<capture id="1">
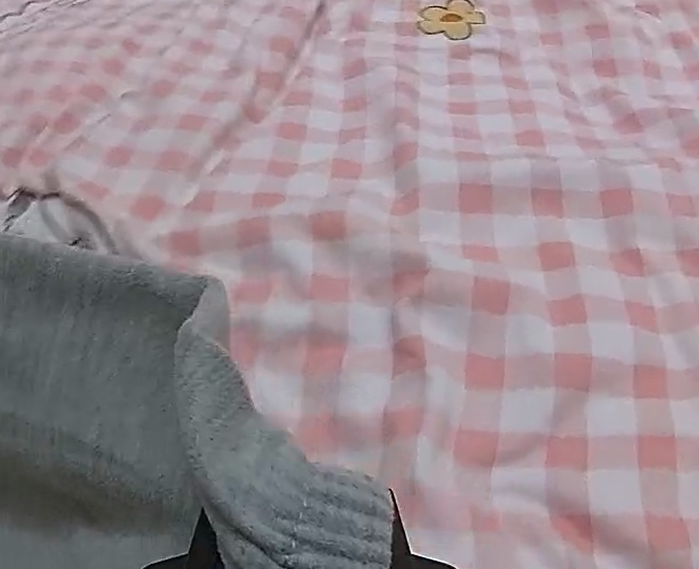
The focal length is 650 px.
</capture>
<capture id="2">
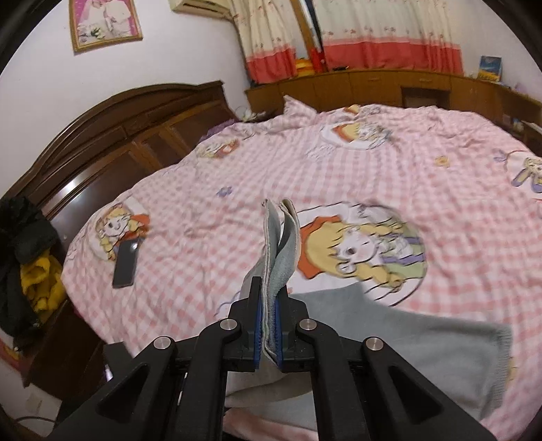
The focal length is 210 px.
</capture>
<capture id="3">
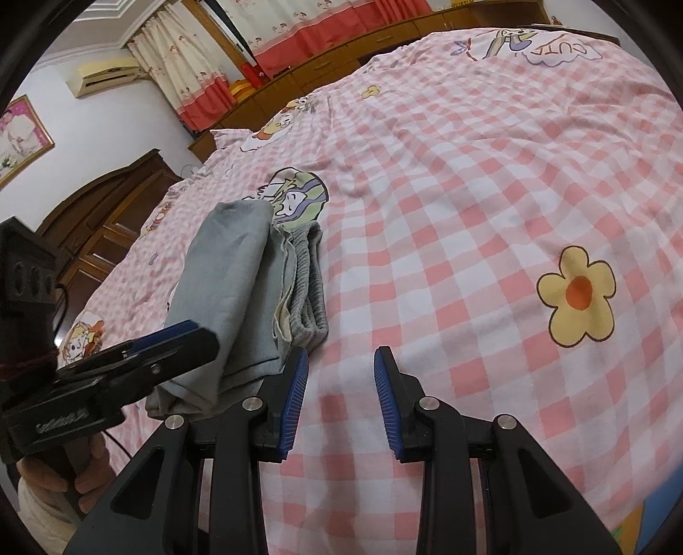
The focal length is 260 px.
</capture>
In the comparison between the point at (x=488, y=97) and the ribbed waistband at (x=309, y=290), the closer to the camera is the ribbed waistband at (x=309, y=290).
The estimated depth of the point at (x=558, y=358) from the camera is 3.4 inches.
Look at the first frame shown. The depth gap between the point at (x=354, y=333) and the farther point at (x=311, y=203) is 1.8 inches.
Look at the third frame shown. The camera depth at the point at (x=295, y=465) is 5.2 inches.
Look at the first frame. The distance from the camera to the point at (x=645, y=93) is 15.8 inches.
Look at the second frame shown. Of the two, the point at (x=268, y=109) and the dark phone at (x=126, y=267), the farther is the point at (x=268, y=109).
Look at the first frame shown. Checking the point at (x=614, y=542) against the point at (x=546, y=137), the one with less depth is the point at (x=614, y=542).
